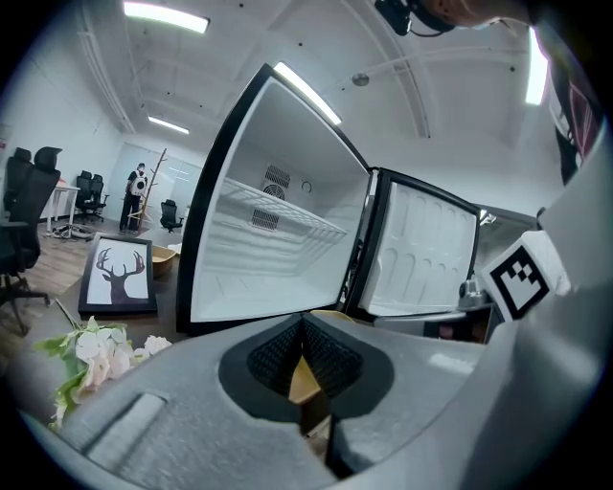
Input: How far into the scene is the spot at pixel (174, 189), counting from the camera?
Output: About 119.7 inches
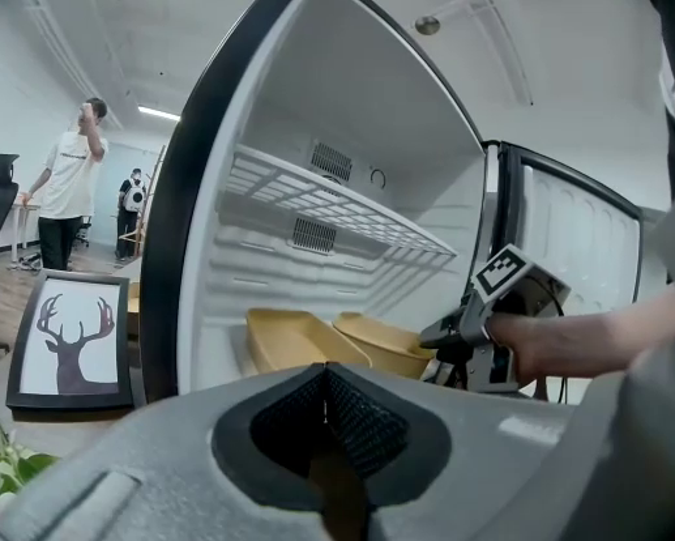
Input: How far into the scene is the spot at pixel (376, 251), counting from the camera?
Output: About 17.9 inches
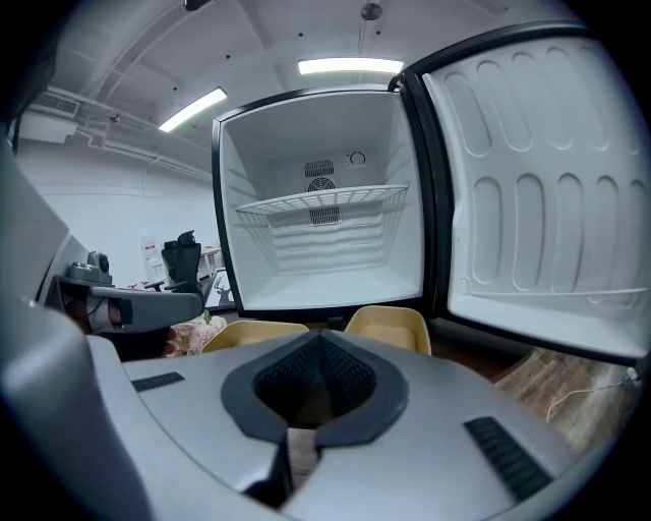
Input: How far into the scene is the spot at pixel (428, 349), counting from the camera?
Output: About 6.1 inches
